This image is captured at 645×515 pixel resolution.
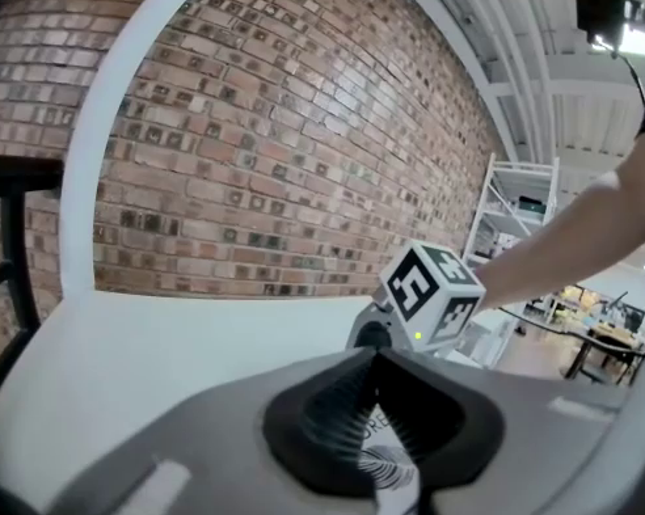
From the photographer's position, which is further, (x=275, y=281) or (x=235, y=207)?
(x=275, y=281)

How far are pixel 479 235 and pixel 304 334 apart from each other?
2.028 meters

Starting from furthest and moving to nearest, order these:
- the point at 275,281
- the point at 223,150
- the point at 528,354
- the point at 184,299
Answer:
the point at 528,354 > the point at 275,281 > the point at 223,150 > the point at 184,299

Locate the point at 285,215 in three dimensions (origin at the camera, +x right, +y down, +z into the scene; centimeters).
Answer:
(-13.6, -14.9, 70.9)

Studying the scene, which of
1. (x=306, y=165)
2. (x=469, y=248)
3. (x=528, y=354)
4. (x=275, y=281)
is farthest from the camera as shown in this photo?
(x=528, y=354)

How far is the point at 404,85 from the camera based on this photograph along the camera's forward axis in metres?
0.744

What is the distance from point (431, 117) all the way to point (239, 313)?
133.0cm

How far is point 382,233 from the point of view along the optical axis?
966mm

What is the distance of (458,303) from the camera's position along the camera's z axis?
5.50 inches

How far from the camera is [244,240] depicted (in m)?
0.670

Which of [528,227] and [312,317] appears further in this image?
[528,227]

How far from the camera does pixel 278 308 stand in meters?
0.467

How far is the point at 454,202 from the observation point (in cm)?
122.2

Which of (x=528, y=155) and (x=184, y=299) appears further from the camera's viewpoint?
(x=528, y=155)

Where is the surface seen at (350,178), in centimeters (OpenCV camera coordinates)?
(11.0, -33.1, 78.6)

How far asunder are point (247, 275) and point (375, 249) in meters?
0.610

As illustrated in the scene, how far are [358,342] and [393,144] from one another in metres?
0.932

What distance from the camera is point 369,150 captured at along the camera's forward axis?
2.565 feet

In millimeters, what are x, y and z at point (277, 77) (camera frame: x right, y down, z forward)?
(-182, -599, 536)

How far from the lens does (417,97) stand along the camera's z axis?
803 mm

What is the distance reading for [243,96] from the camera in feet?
1.706

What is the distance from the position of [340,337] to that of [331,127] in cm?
72.2

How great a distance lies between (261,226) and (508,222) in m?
2.005
